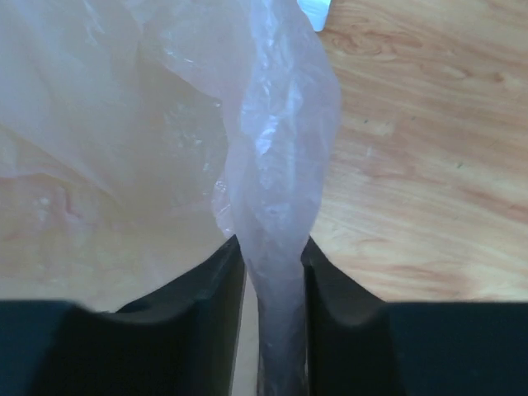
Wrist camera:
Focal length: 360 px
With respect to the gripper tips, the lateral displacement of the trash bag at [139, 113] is 0.137 meters to the left.
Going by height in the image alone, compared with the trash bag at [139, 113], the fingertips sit lower.
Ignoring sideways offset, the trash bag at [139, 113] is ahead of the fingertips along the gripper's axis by 0.201 meters.
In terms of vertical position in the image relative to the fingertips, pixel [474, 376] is further down.
